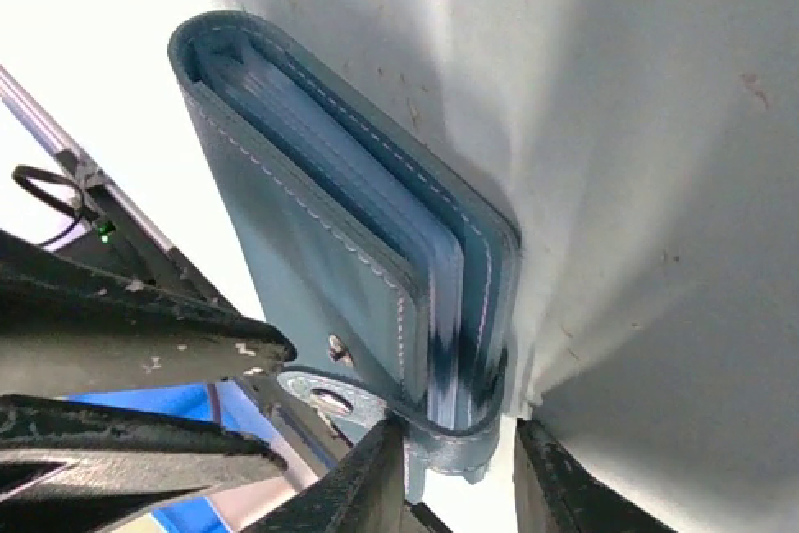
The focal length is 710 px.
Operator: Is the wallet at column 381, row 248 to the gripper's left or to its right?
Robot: left
